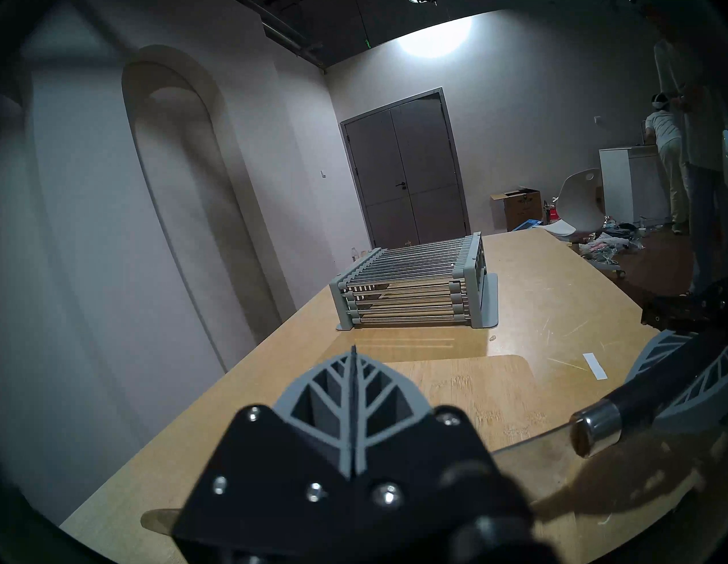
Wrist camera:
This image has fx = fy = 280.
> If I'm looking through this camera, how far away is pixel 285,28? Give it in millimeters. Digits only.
2763
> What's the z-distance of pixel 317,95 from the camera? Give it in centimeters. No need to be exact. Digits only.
365
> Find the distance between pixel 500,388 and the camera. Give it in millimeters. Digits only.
242
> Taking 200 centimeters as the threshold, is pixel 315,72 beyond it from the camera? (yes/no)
yes
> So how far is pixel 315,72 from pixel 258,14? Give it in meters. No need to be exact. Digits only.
1.60
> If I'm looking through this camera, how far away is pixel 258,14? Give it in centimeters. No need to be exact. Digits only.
219
